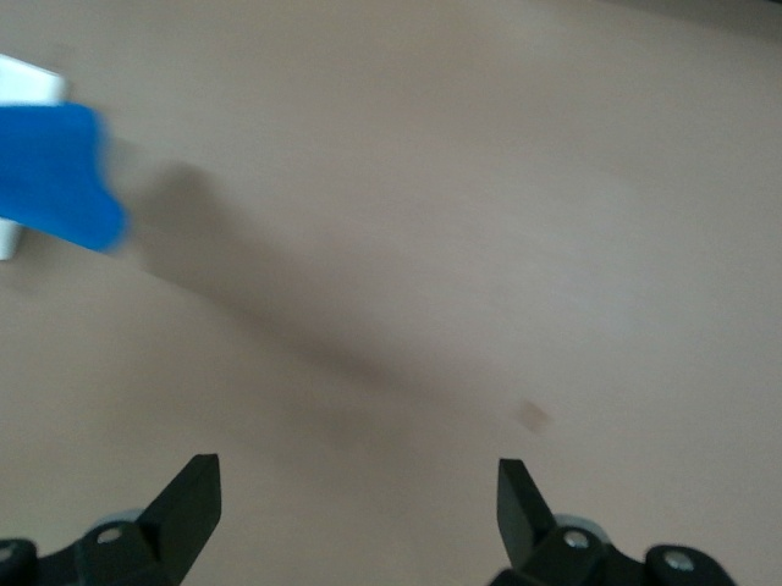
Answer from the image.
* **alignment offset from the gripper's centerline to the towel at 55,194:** left: 10.6 inches, then up: 4.6 inches
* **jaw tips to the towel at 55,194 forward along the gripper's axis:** 9.7 inches
